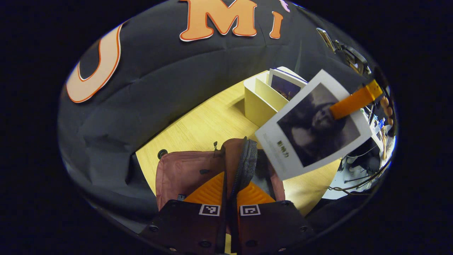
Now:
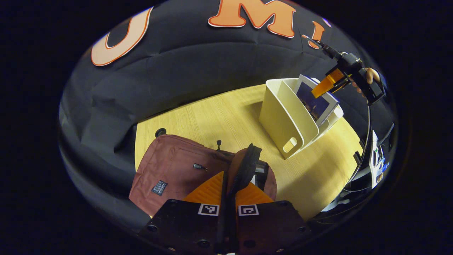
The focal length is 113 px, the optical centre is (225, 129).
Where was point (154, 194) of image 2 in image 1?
hidden
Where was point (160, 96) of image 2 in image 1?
[151, 120]
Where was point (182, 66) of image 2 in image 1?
[164, 86]
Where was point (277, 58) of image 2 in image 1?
[244, 57]
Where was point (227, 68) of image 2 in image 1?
[204, 78]
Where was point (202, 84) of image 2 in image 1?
[186, 98]
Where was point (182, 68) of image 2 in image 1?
[164, 88]
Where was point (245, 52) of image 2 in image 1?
[216, 60]
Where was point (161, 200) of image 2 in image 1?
hidden
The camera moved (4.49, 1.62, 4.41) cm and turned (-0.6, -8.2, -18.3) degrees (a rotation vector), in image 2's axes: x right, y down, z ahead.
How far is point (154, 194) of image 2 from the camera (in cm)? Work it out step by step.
In image 1: hidden, so can't triangulate
Estimated depth ≈ 20.8 cm
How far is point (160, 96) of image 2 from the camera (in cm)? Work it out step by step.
In image 1: (151, 120)
Lens distortion: too large to triangulate
Estimated depth ≈ 39.0 cm
